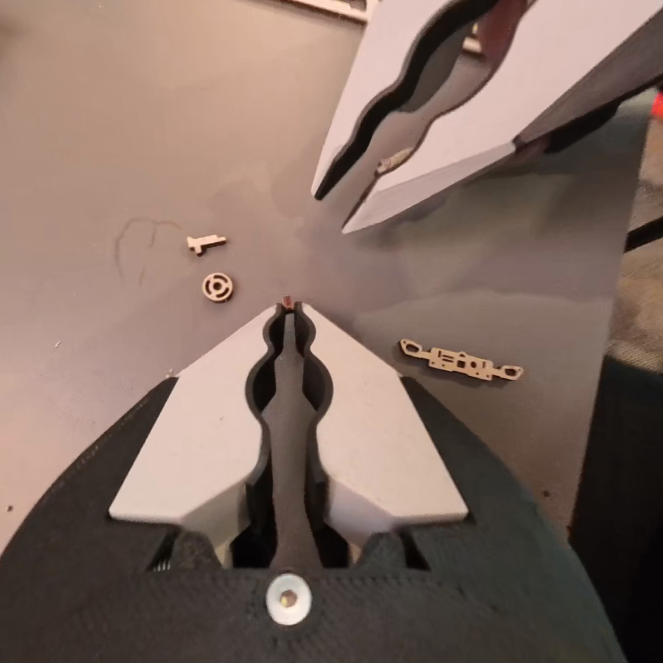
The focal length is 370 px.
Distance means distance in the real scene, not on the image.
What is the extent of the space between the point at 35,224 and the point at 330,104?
15.1cm

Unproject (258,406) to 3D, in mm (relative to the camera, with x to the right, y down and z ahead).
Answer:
(-21, 22, 102)

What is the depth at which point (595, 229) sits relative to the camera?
206mm

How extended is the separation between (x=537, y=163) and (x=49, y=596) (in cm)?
25.1

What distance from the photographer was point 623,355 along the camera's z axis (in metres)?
1.017

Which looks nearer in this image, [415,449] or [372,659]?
[372,659]

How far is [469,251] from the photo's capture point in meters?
0.189

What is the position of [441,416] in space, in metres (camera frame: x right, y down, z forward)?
(0.024, 0.020, 0.086)

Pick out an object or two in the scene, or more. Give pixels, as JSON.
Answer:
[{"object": "tiny wooden peg", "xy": [287, 301]}]

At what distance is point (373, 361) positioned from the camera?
102 mm

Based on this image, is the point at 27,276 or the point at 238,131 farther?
the point at 238,131

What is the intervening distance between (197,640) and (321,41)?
9.66 inches

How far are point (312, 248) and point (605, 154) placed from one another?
17.0cm

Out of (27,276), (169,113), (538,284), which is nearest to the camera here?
(27,276)

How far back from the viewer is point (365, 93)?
0.445 ft

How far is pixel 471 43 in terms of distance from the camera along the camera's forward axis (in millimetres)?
212

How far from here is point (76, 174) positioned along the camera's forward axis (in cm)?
15.6

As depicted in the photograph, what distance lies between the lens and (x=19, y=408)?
131mm
